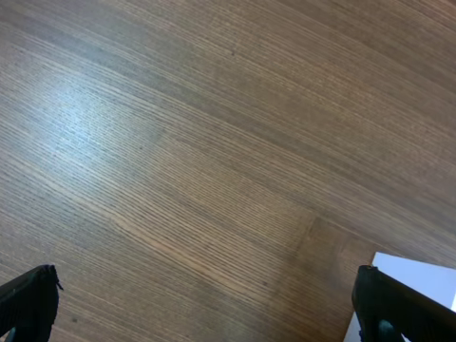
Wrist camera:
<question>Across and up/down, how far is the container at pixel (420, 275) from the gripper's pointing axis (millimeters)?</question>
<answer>161 right / 100 down</answer>
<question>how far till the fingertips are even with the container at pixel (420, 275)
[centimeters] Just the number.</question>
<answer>10.3</answer>
